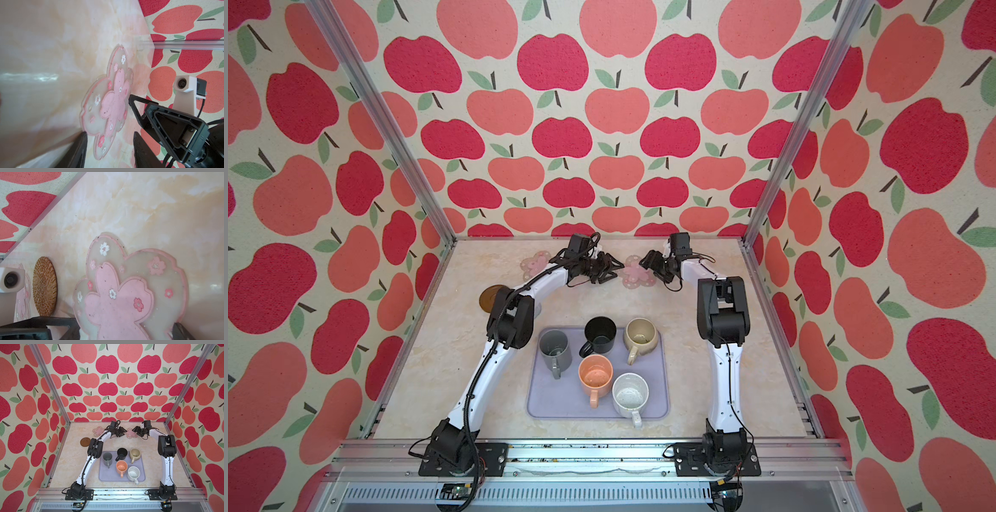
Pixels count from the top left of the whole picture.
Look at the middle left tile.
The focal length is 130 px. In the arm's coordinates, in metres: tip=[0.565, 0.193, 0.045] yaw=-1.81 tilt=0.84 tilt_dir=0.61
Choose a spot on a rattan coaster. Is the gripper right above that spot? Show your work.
Rattan coaster: at (44, 286)
Going straight down, the gripper lands at: (144, 319)
Gap right in the image ≈ -0.210 m
Gap up in the image ≈ 0.006 m
Image right, in the arm's axes = (cos(yaw), sin(yaw)) = (cos(-1.81), sin(-1.81)) = (-0.237, -0.972)
Image up, in the arm's axes = (-sin(yaw), cos(yaw)) = (0.972, -0.237)
Move = gap right * image right + gap up * image up = -0.210 * (-0.237, -0.972) + 0.006 * (0.972, -0.237) = (0.056, 0.203) m
Goal = tip + move = (0.565, 0.193) + (0.056, 0.203) = (0.621, 0.396) m
Distance to move = sqrt(0.056^2 + 0.203^2) = 0.211 m
Lined up (within 0.02 m)? 0.211 >= 0.02, so no
